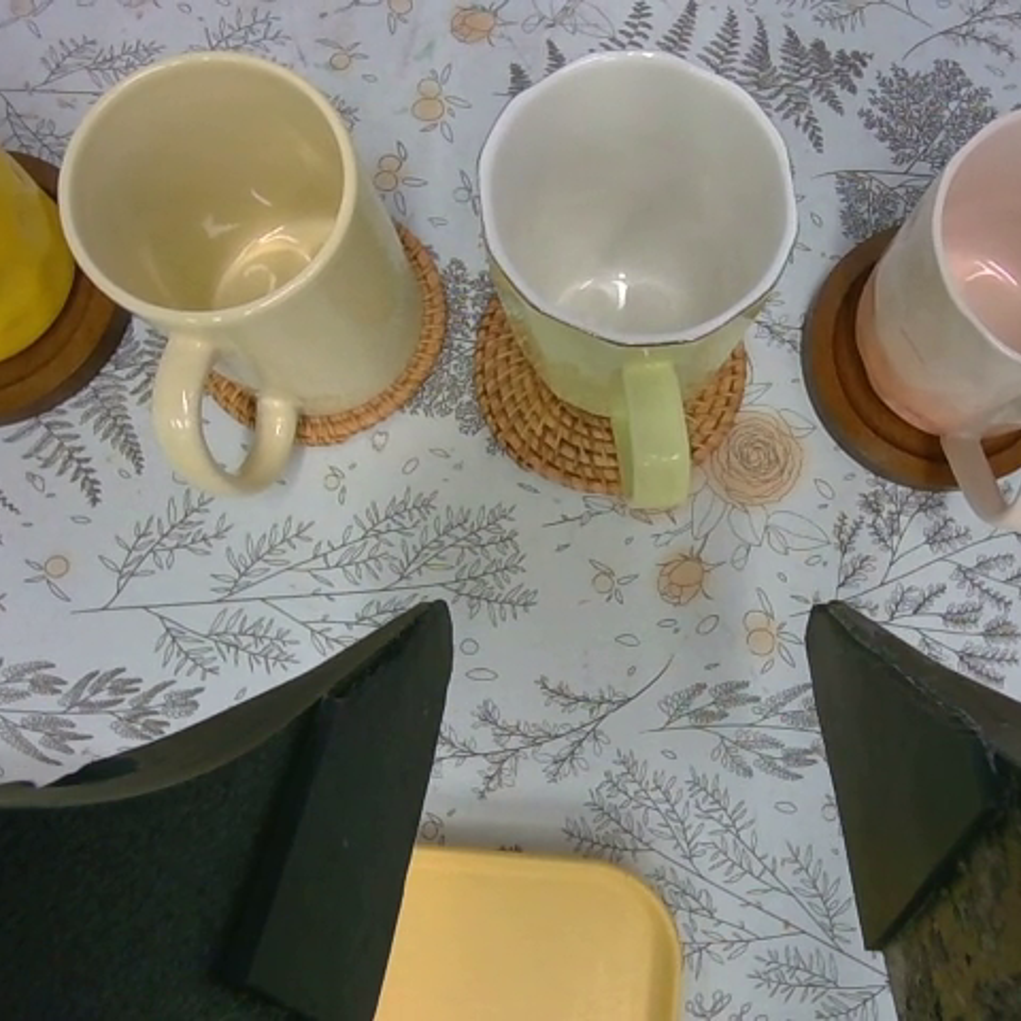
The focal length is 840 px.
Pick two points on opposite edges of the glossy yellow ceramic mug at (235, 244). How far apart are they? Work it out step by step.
Real span: about 11.3 cm
Edge pixels: (154, 67), (313, 413)
Span in pixels = sqrt((313 - 154)^2 + (413 - 67)^2) = 381 px
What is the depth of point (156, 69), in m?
0.228
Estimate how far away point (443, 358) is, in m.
0.328
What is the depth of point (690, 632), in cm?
31.6
